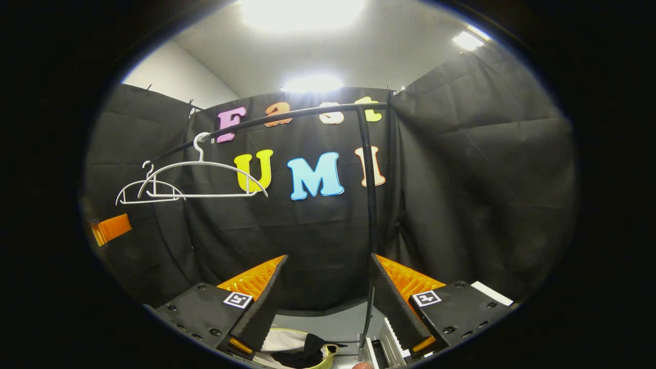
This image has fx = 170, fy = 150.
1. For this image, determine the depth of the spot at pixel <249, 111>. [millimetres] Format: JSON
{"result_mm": 1073}
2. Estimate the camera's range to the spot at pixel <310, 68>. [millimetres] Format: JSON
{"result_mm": 2019}
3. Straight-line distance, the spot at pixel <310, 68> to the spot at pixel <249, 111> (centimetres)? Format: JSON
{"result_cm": 185.9}
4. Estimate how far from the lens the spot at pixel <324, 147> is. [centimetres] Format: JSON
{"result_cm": 104.2}
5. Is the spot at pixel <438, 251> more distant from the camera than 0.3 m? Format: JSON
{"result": true}
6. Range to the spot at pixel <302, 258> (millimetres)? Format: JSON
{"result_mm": 902}
